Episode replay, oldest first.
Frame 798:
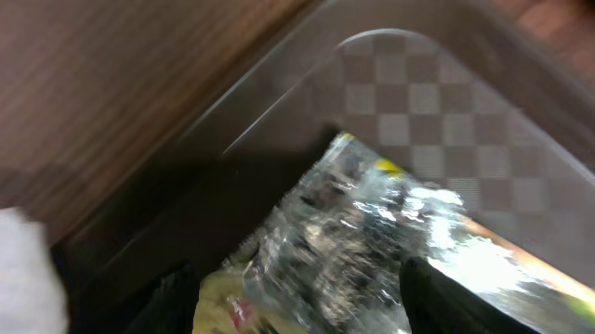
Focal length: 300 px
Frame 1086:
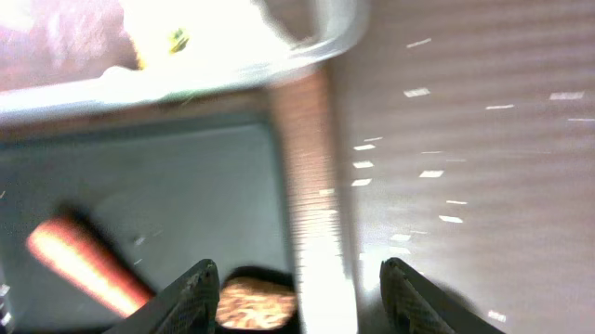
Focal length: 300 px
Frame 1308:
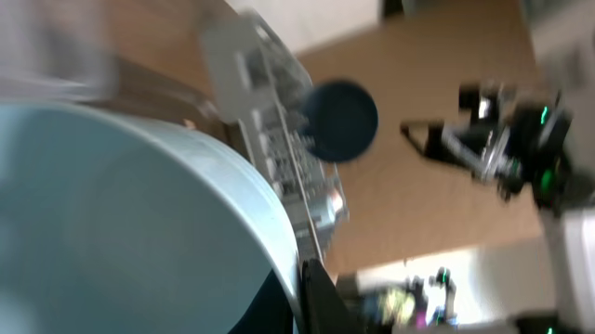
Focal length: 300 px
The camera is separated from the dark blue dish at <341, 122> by 73cm.
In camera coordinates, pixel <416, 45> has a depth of 99cm.
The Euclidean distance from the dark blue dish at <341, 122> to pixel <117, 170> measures 65cm.
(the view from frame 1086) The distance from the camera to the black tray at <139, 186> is 25cm.
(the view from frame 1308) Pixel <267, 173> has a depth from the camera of 48cm.
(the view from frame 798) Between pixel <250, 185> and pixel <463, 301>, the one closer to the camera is pixel <463, 301>.
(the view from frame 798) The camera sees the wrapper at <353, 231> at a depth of 11cm.
